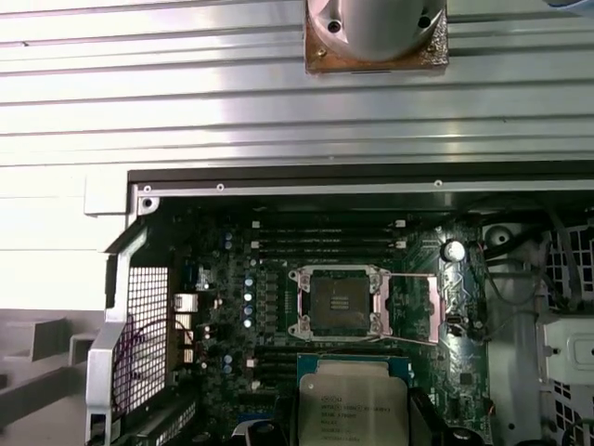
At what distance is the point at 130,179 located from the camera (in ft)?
0.77

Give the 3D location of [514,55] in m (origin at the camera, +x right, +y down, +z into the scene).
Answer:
(0.232, -0.184, 0.387)

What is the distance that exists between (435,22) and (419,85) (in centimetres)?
6.4

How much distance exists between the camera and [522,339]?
1.155 feet

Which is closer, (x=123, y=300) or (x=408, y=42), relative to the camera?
(x=123, y=300)

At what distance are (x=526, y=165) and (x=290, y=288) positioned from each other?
23.1cm

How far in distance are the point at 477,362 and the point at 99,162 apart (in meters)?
0.44

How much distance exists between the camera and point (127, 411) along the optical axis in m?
0.25

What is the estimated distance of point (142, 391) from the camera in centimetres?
28.0

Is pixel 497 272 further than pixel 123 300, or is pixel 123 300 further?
pixel 497 272

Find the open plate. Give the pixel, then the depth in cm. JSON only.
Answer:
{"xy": [416, 312], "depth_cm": 36.5}

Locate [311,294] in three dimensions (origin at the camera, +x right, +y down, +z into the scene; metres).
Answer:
(0.014, 0.066, 0.370)

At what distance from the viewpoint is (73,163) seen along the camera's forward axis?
15.65 inches

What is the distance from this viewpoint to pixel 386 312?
0.37m

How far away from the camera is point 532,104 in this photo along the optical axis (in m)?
0.38

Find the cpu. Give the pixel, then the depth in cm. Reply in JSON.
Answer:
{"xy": [353, 403], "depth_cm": 14.5}

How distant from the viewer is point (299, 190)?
0.22 meters

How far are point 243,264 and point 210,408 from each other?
148 millimetres

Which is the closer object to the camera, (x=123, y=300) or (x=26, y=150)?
(x=123, y=300)
